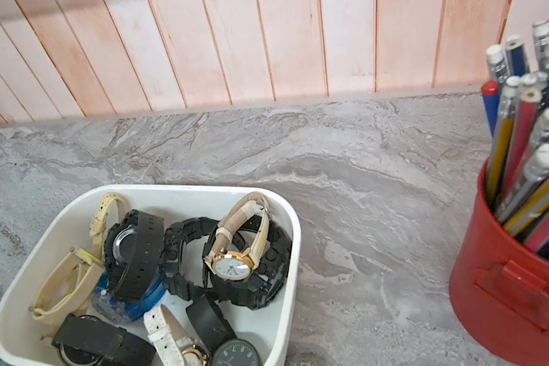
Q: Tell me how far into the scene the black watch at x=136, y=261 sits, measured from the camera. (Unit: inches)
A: About 11.3 inches.
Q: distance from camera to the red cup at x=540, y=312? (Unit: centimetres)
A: About 19.4 centimetres.
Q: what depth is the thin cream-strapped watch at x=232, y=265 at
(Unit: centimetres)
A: About 27.4 centimetres.
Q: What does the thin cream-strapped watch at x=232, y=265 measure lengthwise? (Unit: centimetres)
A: About 7.6 centimetres.
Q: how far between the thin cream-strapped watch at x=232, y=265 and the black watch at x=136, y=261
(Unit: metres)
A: About 0.078 metres.
